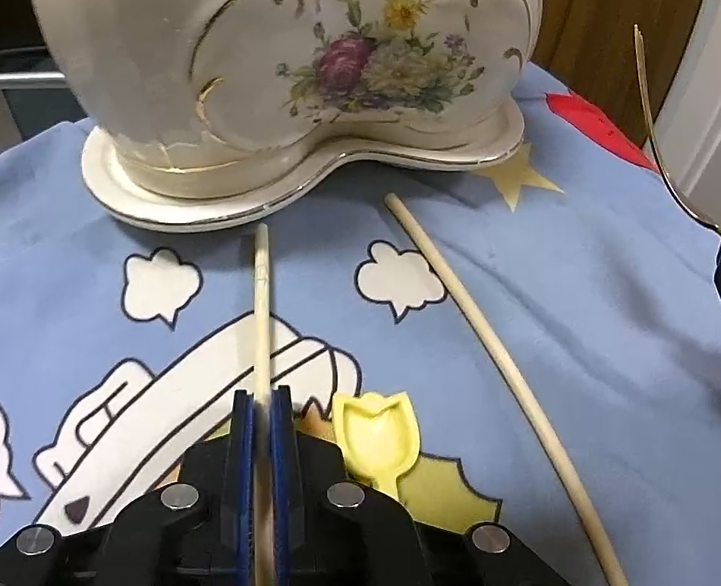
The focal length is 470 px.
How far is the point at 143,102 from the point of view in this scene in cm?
10.6

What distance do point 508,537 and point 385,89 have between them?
0.128 meters

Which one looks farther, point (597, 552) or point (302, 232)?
point (302, 232)

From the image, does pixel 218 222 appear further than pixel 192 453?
Yes

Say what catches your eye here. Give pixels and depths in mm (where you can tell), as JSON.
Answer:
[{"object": "yellow tulip-ended fork", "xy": [375, 435], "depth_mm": 125}, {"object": "cream ceramic holder", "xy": [265, 16], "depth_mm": 95}, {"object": "pale wooden chopstick", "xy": [262, 304], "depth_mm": 146}, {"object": "gold fork", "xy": [654, 149]}]

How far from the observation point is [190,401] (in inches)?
4.97

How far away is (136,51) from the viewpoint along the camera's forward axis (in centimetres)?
9.1

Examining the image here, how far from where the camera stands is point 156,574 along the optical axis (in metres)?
0.057

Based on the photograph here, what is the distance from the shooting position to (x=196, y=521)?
73 mm

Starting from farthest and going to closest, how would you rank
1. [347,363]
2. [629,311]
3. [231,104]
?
[629,311] > [347,363] > [231,104]

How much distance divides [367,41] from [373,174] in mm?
71

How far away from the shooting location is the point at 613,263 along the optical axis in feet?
0.586

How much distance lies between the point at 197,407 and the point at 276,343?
0.031m

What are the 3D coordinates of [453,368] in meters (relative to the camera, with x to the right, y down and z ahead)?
(0.029, 0.023, 0.143)

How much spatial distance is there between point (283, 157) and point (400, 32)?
57 mm

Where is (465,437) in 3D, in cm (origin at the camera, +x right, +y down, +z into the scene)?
(3.2, 4.2, 13.0)

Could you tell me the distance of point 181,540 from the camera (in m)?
0.069

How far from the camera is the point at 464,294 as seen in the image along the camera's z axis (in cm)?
15.4
